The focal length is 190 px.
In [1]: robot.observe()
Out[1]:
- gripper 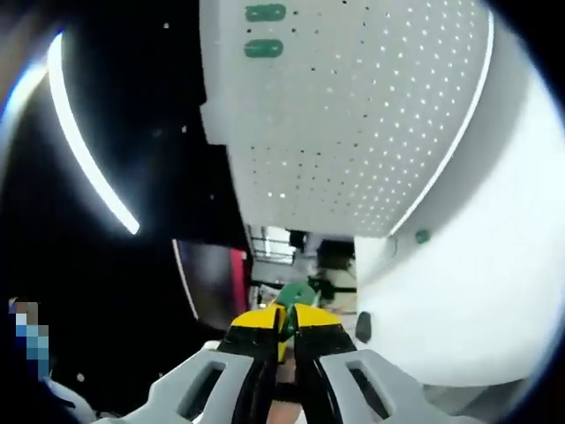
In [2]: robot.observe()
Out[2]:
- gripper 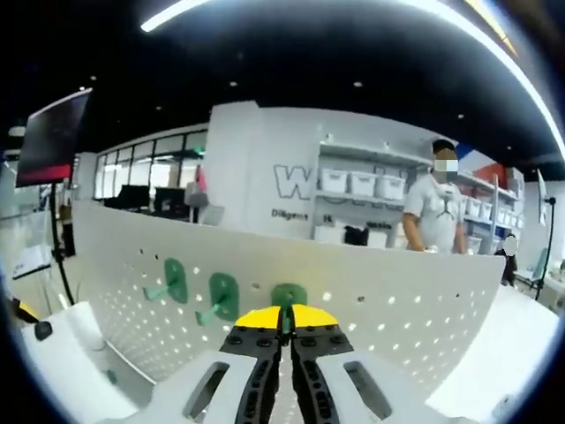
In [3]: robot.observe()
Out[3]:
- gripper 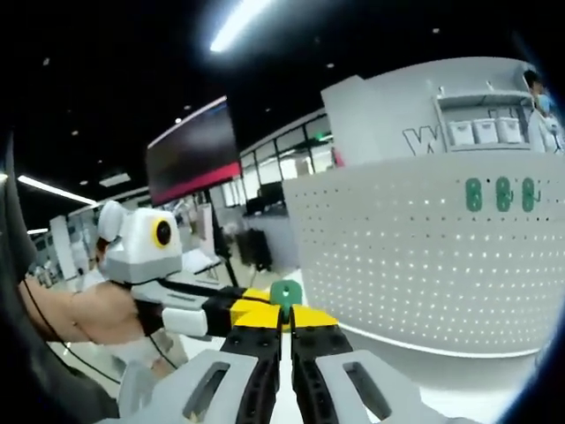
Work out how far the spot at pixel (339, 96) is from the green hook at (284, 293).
312.7 cm.

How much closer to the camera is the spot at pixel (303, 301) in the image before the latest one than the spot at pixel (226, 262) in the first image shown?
60.4 cm.

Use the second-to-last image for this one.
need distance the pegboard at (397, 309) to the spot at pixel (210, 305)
15.4 cm.

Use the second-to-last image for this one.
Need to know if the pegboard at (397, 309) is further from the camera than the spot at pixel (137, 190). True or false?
False.

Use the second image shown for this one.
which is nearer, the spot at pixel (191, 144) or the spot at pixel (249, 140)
The spot at pixel (249, 140).

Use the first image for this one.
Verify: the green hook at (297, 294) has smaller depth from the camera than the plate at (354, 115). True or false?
True.

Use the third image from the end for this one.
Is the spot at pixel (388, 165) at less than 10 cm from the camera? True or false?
False.

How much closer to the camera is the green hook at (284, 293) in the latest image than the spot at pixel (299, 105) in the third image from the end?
8.2 cm.

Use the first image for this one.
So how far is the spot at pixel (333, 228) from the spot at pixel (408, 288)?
22.2 cm.

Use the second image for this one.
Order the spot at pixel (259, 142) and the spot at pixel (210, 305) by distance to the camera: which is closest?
The spot at pixel (210, 305).

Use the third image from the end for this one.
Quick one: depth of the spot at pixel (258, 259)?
607.6 cm.

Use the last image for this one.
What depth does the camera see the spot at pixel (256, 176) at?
538.7 cm.

